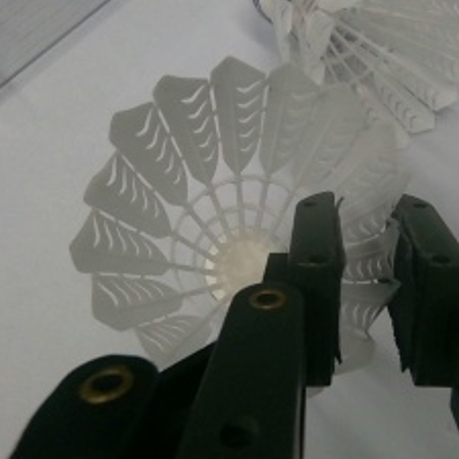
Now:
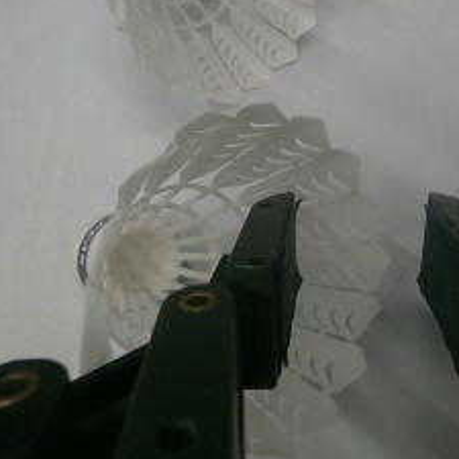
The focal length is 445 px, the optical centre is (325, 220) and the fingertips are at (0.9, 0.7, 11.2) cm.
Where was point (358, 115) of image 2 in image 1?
out of view
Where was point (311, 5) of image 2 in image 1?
[455, 82]
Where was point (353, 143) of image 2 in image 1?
out of view
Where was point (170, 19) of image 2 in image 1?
[320, 74]
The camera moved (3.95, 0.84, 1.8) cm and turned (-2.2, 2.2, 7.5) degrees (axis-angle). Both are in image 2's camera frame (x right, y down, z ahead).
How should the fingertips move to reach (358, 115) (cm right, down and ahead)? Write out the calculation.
In image 1: out of view, so can't triangulate
Estimated depth ≈ 13.9 cm
Right of the camera = (x - centre x) · depth / focal length = (358 - 325) · 13.9 / 445 = 1.0 cm
Down from the camera = (y - centre y) · depth / focal length = (115 - 220) · 13.9 / 445 = -3.3 cm
Offset = (right, down, depth) - fingertips = (1.0, -3.3, 13.9) - (0.9, 0.7, 11.2) = (0.1, -4.0, 2.7) cm
Between the fingers? no
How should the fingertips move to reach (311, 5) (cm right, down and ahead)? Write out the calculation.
In image 1: (455, 82)
Lens distortion: small
Without the rotation = (455, 82) rotated by (2.2, -2.2, -7.5) degrees = (418, 50)
Shift in x = 418 - 311 = 107 px
Pixels from centre = 418 - 325 = 93 px
Depth = (focal length · move right - pixels from centre · move ahead) / shift = (445 · 3.95 - 93 · 1.8) / 107 = (1757.75 - 167.4) / 107 = 1590.35 / 107 = 14.9 cm
Right of the camera = (x - centre x) · depth / focal length = (311 - 325) · 14.9 / 445 = -0.5 cm
Down from the camera = (y - centre y) · depth / focal length = (5 - 220) · 14.9 / 445 = -7.2 cm
Offset = (right, down, depth) - fingertips = (-0.5, -7.2, 14.9) - (0.9, 0.7, 11.2) = (-1.4, -7.9, 3.7) cm
Between the fingers? no
